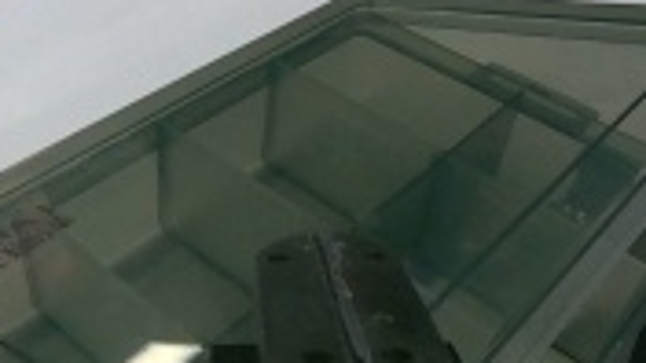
<question>is the camera less than 400 millimeters away from the point at [152, 269]
Reply YES or NO.</question>
<answer>YES</answer>
<question>how much deeper in the frame is the point at [174, 258] than the point at [181, 353]
Measure in millimeters.</question>
<answer>Roughly 67 millimeters</answer>
<question>Where along the depth axis is the point at [111, 339], counting from the camera, in millimeters?</question>
<answer>Roughly 163 millimeters</answer>
<question>Straight-line distance, the point at [174, 258] to the lid at [211, 196], in millimeters?</question>
<answer>Roughly 23 millimeters</answer>
<question>How far back from the lens is the lid at [211, 196], in millimeters?</question>
<answer>Roughly 221 millimeters</answer>
<question>What distance separates the point at [75, 56] from the camera, in millimeters?</question>
<answer>Roughly 317 millimeters</answer>
<question>For this image, is the point at [78, 104] less than 140 millimeters away from the camera? Reply YES or NO.</question>
<answer>NO</answer>
<question>Work out how far the point at [152, 269] is from the point at [75, 56]. Measure in millimeters.</question>
<answer>Roughly 130 millimeters</answer>
